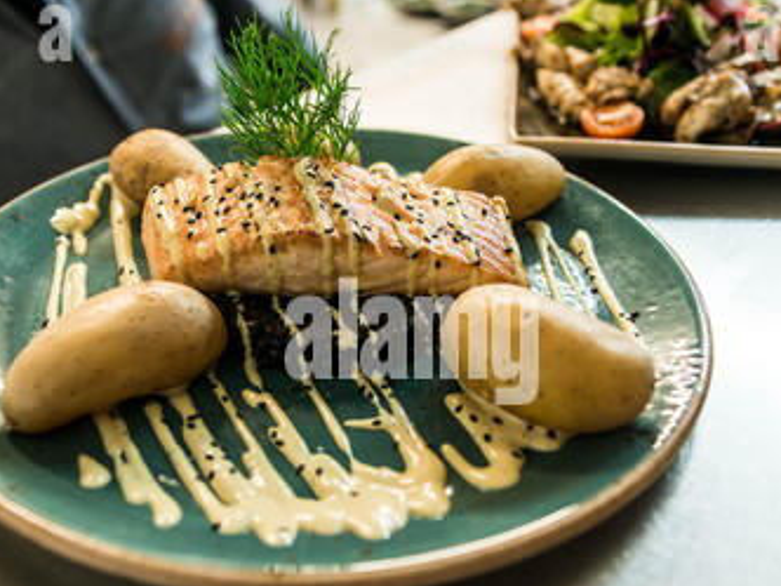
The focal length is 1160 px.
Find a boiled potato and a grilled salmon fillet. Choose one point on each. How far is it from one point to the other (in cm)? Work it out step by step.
Boiled potato: at (111, 354), depth ≈ 40.1 cm
Grilled salmon fillet: at (325, 229), depth ≈ 43.6 cm
Gap in the image plane ≈ 8.5 cm
Depth gap = 43.6 - 40.1 = 3.5 cm
Straight-line distance = √(gap in the image plane² + depth gap²) = √(8.5² + 3.5²) = 9.2 cm
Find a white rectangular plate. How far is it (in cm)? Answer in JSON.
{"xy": [721, 154], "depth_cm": 56.3}
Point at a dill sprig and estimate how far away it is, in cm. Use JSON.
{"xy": [285, 95], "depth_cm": 47.0}
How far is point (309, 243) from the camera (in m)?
0.437
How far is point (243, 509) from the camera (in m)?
0.373
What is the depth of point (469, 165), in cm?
51.0
